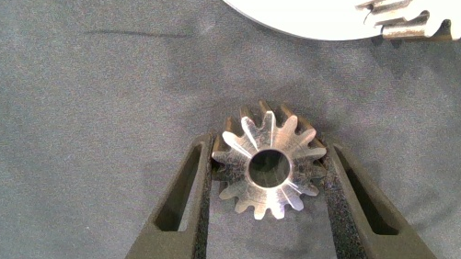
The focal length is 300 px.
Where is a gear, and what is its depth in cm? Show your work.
Pixel: (263, 166)
Endpoints: (214, 143), (317, 178)
Size in pixels = √((317 - 214)² + (178 - 143)²) = 109 px
True size ≈ 4.3 cm
Depth = focal length · true size / size in pixels = 300 · 4.3 / 109 = 11.8 cm
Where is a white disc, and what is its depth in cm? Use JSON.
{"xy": [312, 13], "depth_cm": 11.0}
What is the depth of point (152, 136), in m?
0.13
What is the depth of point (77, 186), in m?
0.14
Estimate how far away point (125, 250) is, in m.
0.15
